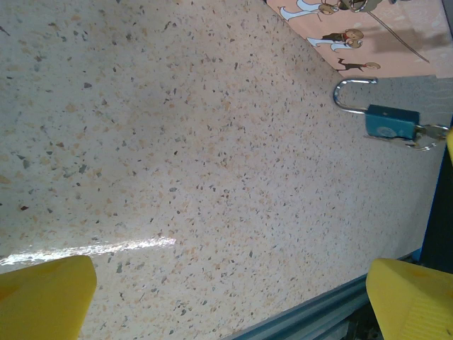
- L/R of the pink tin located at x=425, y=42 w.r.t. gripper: Right.
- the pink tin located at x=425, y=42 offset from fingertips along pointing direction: 12.0 centimetres.
